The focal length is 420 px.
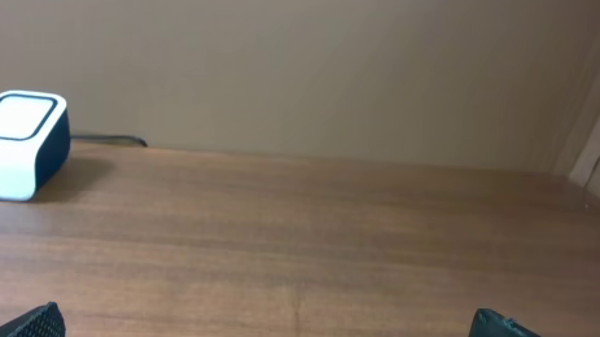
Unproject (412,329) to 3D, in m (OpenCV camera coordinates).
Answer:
(0.093, 0.135, 0.356)

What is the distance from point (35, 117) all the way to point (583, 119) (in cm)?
76.9

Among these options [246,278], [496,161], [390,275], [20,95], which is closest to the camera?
[246,278]

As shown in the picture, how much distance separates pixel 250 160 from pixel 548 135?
1.524 feet

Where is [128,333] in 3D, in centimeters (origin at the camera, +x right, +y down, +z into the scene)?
(-12.9, 12.4, 30.4)

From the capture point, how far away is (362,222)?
503 millimetres

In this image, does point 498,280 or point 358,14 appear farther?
point 358,14

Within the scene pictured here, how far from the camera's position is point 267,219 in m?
0.478

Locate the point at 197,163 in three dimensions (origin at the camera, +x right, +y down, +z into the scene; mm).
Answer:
(-145, -6, 582)

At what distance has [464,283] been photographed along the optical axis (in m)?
0.425

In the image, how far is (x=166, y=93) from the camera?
580 mm

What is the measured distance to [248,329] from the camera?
327 mm

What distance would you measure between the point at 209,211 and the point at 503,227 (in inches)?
14.22

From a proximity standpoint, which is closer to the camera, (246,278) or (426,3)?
(246,278)

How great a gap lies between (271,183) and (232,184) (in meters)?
0.053

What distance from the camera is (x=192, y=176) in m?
0.544

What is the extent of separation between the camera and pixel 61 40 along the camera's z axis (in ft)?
1.741

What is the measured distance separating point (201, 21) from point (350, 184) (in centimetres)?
29.6

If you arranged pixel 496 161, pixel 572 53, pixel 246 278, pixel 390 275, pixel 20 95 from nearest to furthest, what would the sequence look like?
1. pixel 246 278
2. pixel 390 275
3. pixel 20 95
4. pixel 572 53
5. pixel 496 161

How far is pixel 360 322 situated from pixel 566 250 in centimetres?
30.4

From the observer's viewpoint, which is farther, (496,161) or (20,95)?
(496,161)

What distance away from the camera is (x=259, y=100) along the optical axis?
0.602 m

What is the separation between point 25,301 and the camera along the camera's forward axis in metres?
0.315
